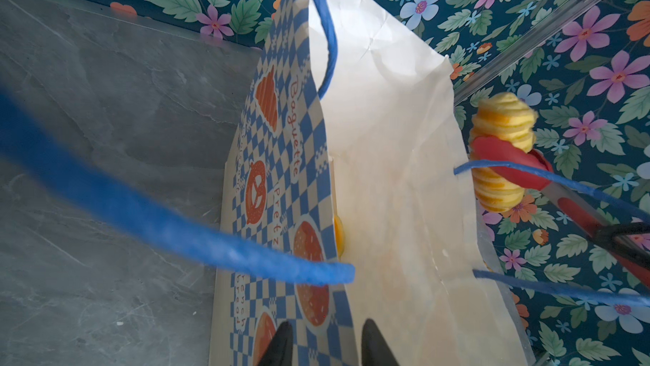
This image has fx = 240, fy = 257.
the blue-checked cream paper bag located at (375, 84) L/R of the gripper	right
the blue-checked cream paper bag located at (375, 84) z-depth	24.8 centimetres
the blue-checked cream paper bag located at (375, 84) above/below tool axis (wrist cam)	up: 7.4 centimetres
